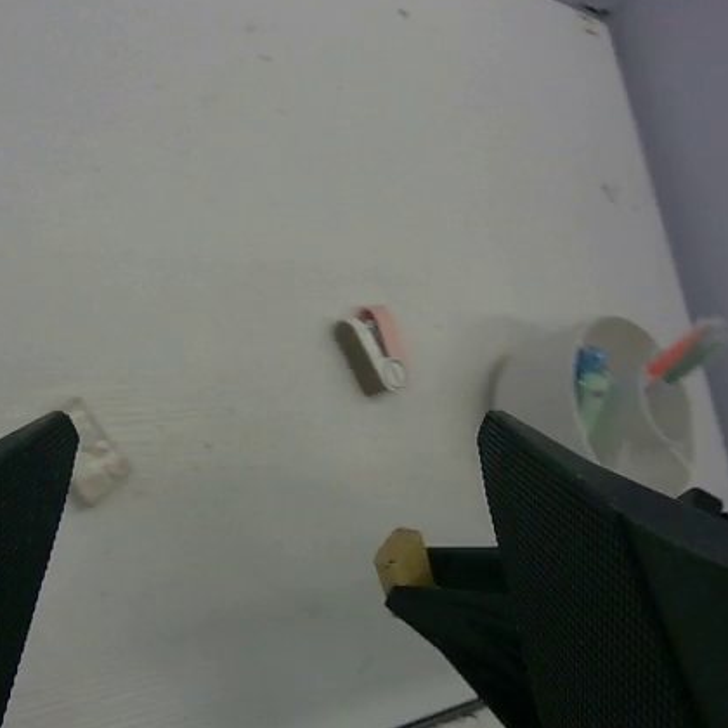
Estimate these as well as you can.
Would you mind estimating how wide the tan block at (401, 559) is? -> 23 mm
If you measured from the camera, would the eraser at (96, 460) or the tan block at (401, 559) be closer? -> The tan block
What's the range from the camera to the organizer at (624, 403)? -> 478 mm
